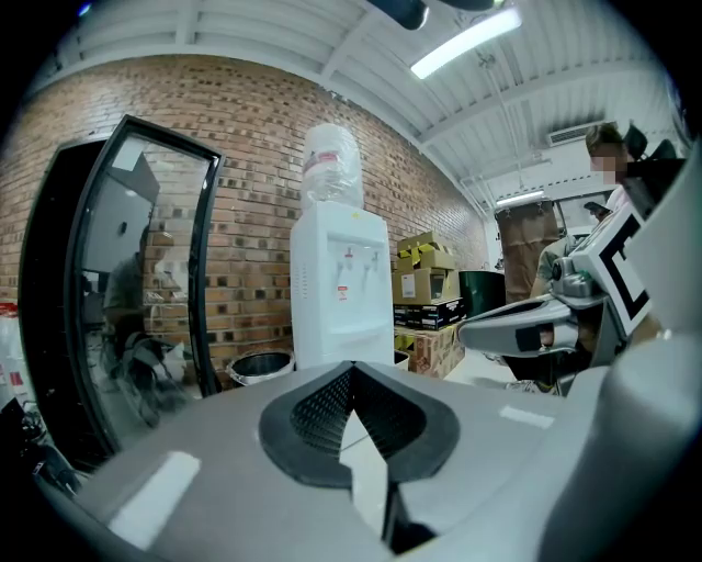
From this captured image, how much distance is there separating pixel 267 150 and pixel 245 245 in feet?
1.905

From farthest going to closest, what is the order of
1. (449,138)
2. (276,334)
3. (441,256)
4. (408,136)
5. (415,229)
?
(449,138)
(408,136)
(415,229)
(441,256)
(276,334)

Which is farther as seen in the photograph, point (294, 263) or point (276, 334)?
point (276, 334)

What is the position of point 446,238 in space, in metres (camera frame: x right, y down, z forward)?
(1.329, -0.574, 2.039)

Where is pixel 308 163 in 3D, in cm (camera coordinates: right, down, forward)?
(-16.9, -48.3, 58.4)

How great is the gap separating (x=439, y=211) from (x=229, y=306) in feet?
8.017

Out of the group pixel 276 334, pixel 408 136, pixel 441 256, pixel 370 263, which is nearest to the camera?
pixel 370 263

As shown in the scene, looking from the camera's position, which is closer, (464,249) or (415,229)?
(415,229)

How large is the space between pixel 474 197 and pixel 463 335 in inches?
196.65

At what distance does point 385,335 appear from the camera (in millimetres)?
559

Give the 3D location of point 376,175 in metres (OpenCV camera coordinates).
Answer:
(0.229, -0.901, 1.259)

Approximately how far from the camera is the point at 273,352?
0.653m

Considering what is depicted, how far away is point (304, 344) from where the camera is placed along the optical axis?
0.524 metres

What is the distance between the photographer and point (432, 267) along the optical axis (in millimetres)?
947

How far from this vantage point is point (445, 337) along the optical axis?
871mm

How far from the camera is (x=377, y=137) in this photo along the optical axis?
1.361 metres

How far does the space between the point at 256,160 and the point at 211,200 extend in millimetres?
536

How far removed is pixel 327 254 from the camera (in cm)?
46.5

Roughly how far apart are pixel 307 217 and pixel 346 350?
16.74 inches

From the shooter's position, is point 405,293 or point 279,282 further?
point 405,293

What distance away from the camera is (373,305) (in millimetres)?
571

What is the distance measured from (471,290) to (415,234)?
2.417 ft

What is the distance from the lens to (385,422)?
6.8 centimetres
